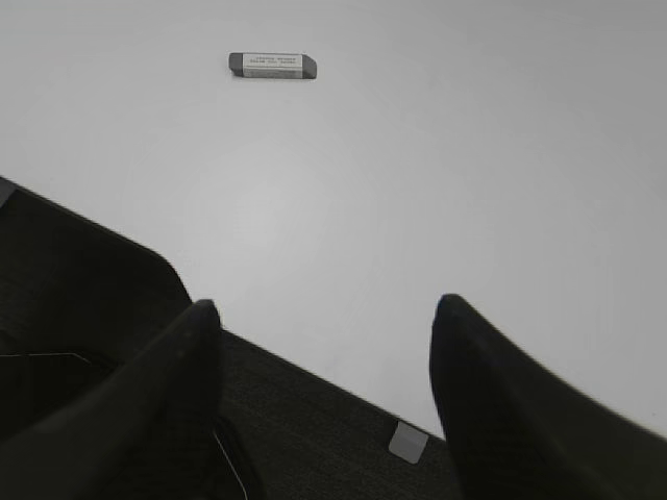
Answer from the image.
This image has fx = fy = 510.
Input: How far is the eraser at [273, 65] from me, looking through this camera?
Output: That's 375 mm.
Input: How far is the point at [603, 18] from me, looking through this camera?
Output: That's 421 mm.
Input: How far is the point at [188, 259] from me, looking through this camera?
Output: That's 328 mm.
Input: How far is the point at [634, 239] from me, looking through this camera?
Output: That's 351 mm.
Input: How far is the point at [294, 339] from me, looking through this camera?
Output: That's 313 mm.
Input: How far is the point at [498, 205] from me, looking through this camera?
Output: That's 354 mm.
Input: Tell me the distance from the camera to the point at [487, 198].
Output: Estimated at 356 mm.
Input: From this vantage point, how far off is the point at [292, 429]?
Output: The depth is 952 mm.
